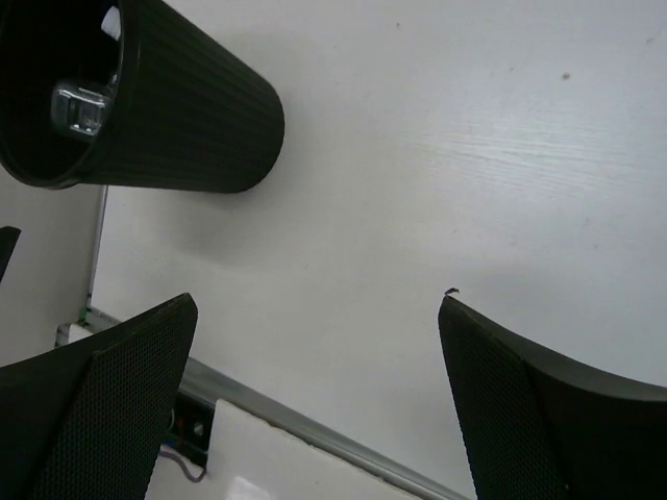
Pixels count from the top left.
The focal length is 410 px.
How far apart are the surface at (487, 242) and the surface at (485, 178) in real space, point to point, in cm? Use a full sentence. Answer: The surface at (485, 178) lies at a distance from the surface at (487, 242) of about 7.2 centimeters.
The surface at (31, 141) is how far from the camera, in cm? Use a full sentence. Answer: From the viewpoint of this photo, the surface at (31, 141) is 45.5 centimeters away.
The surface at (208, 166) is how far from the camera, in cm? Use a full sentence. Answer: Relative to the camera, the surface at (208, 166) sits at a depth of 48.8 centimeters.
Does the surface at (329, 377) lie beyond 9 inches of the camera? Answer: yep
